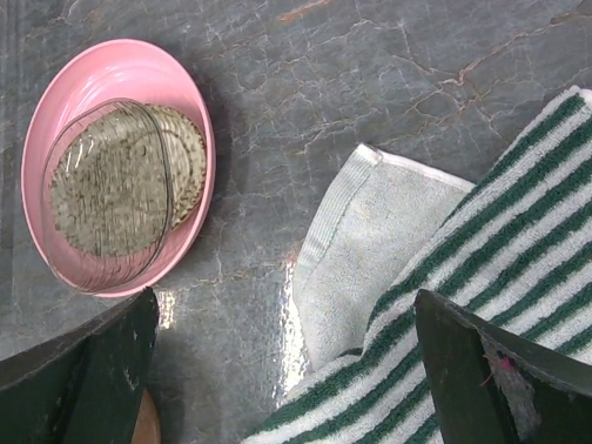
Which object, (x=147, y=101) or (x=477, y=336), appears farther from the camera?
(x=147, y=101)

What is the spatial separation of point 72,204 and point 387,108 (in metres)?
0.274

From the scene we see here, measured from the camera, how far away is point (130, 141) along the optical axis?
0.367 metres

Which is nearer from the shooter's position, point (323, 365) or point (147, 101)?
point (323, 365)

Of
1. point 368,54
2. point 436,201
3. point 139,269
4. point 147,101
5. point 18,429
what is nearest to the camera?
point 18,429

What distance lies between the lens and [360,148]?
0.293 metres

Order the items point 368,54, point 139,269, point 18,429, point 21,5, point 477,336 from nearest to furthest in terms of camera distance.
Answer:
point 18,429 < point 477,336 < point 368,54 < point 139,269 < point 21,5

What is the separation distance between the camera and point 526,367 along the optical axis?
0.277 feet

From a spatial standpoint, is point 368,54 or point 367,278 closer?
point 367,278

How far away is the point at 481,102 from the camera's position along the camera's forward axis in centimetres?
27.3

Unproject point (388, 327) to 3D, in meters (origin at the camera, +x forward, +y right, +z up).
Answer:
(0.245, 0.049, -0.056)

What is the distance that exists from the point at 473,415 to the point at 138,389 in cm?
8.9

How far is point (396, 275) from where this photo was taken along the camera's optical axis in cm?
27.3

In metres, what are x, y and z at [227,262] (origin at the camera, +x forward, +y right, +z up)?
(0.340, -0.051, -0.030)

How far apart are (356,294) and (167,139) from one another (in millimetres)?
190

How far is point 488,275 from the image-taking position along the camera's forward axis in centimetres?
24.7

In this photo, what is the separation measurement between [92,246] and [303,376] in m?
0.206

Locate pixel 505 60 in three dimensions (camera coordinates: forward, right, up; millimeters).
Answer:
(268, 121, 93)

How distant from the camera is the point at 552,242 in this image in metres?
0.240

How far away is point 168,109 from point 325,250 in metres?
0.155

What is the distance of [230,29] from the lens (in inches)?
13.68

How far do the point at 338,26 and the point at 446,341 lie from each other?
0.827ft

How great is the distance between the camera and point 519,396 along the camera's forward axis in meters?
0.082
